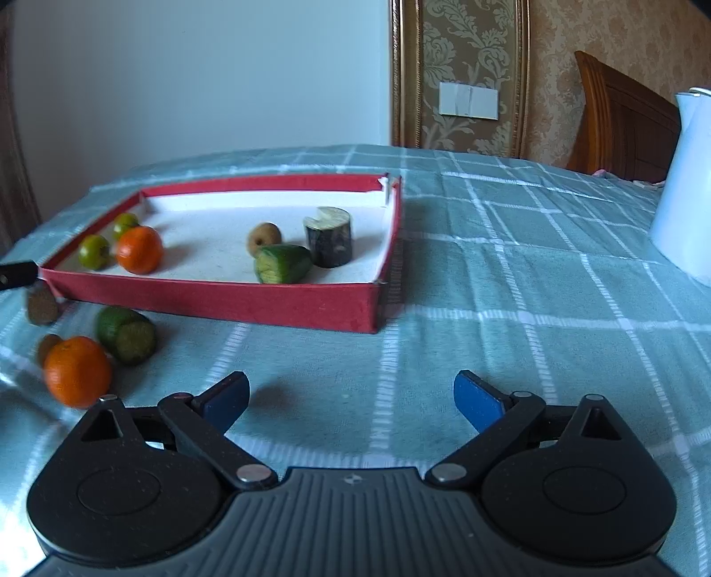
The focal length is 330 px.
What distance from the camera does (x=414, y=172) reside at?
17.53 inches

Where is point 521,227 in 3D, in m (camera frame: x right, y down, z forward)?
(0.175, -0.071, 0.308)

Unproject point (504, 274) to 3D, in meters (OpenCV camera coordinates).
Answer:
(0.117, -0.017, 0.237)

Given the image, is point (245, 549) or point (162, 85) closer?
point (245, 549)

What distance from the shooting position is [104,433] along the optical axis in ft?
0.211

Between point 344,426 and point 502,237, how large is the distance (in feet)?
0.769

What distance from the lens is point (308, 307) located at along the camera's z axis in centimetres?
18.2

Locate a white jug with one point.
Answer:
(687, 187)

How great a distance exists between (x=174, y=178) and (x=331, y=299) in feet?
1.632

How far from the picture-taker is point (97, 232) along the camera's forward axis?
0.938 ft

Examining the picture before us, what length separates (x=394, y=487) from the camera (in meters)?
0.053

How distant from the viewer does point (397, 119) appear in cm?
74.4

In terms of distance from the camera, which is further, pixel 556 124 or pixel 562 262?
pixel 556 124

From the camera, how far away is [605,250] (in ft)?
0.894

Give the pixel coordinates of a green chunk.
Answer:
[127,335]

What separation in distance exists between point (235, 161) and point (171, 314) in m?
0.445

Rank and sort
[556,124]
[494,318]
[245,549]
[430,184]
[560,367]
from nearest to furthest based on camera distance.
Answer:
[245,549] < [560,367] < [494,318] < [430,184] < [556,124]

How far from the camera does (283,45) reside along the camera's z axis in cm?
66.8

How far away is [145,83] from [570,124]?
1.324 metres
